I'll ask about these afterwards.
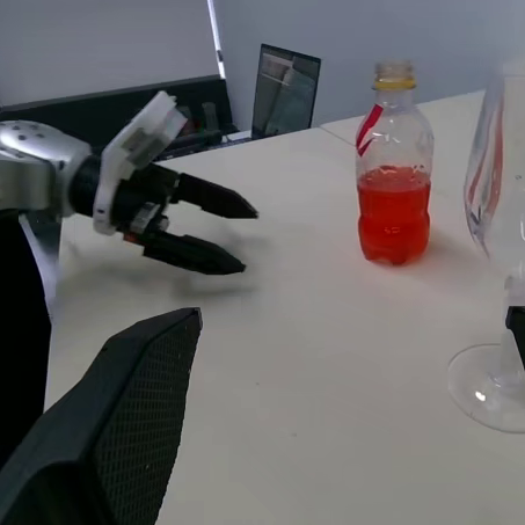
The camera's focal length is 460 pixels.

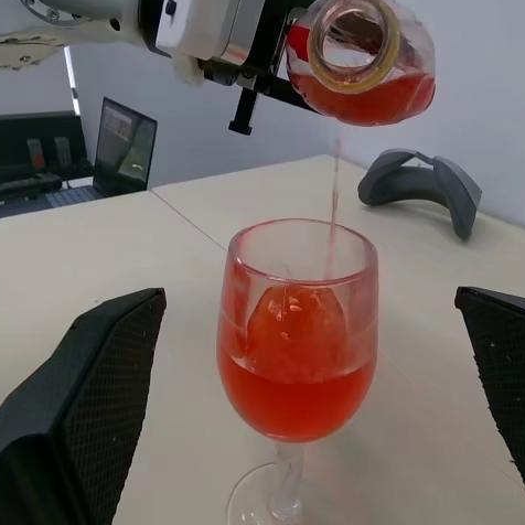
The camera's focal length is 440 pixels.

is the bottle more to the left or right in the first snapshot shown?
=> right
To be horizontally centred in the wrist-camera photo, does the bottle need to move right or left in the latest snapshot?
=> left
